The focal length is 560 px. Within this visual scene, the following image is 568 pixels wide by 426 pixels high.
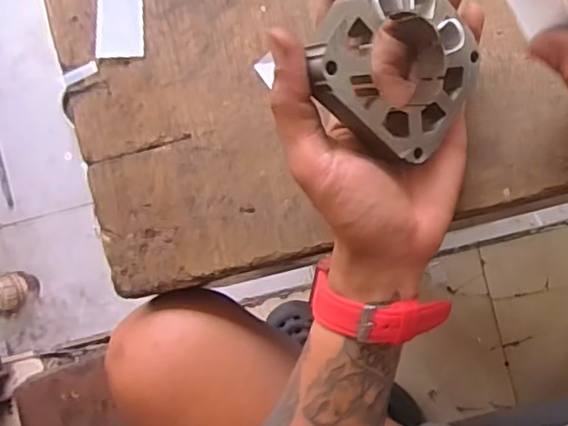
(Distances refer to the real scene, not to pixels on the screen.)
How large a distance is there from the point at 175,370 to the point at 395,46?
0.817ft

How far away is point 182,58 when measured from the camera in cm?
39.6

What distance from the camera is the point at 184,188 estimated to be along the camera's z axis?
1.283ft

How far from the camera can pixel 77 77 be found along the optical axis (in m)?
0.415

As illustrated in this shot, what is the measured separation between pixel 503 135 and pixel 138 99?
0.769 feet

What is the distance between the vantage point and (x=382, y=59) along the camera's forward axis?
316mm

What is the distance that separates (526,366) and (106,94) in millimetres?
641

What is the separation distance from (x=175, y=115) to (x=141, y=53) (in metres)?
0.045

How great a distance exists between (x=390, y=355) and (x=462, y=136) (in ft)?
0.442

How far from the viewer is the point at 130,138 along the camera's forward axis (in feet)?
1.326

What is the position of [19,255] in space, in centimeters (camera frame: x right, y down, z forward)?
(-49.2, 9.2, 126.4)

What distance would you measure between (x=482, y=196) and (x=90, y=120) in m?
0.259

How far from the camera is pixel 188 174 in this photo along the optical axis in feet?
1.282

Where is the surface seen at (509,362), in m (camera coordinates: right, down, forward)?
(0.329, 0.218, 0.758)

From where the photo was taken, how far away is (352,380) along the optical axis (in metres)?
0.320

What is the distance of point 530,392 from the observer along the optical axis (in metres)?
0.739

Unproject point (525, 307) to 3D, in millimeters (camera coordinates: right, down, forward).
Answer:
(353, 137, 759)

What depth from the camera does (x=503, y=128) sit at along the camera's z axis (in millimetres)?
326
